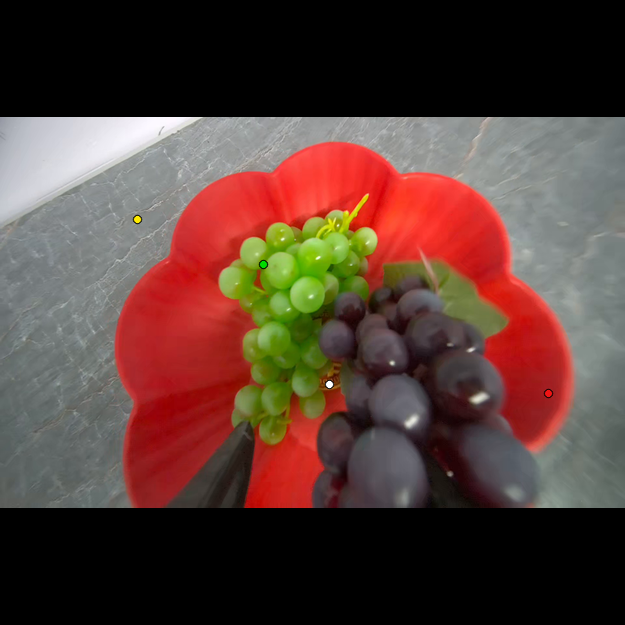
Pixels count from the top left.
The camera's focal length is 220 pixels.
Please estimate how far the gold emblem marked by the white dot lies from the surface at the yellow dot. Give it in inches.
9.6
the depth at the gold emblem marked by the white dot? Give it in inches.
6.2
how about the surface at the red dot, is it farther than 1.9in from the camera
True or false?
true
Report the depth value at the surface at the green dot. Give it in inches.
5.4
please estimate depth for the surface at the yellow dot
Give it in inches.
8.8
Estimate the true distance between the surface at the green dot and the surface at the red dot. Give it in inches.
6.5
